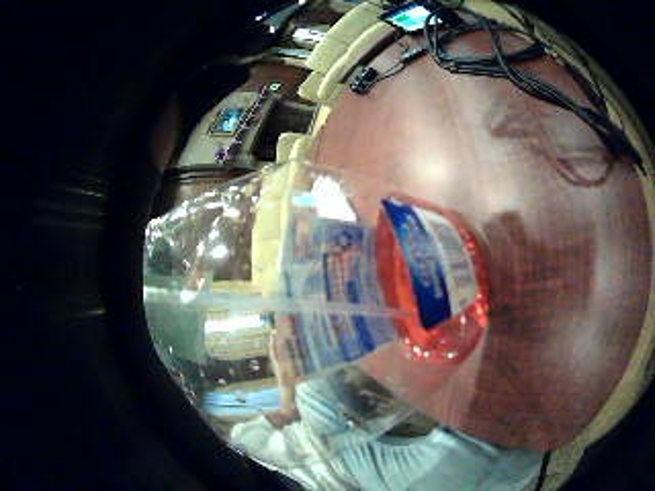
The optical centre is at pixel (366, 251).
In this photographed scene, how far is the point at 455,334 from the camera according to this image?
2.92 inches

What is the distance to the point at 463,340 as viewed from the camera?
7.6 cm

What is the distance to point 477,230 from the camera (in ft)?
0.345

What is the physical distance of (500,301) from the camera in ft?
0.292

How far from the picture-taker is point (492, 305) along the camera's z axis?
94mm

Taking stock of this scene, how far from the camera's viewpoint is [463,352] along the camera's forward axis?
76mm

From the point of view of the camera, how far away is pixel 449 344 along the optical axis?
7.4 cm
